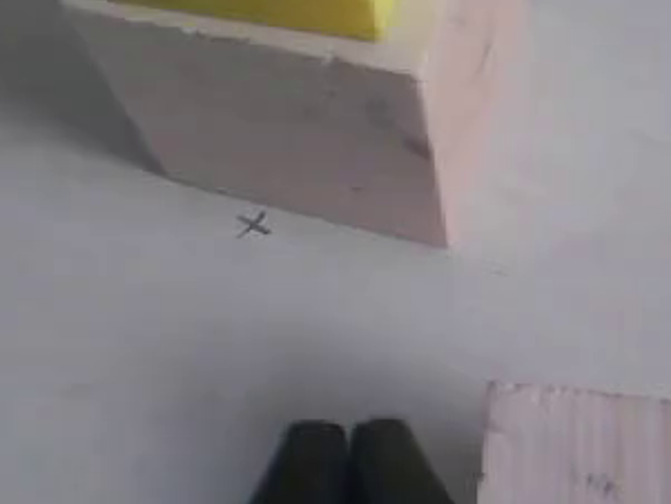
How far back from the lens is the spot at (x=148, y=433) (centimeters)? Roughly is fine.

27

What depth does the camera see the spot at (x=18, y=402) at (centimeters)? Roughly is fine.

28

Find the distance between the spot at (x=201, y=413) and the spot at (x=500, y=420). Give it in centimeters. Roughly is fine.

9

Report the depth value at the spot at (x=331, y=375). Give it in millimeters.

268

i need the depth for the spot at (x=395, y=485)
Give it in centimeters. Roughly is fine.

10

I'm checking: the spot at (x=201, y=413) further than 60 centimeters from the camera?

No.

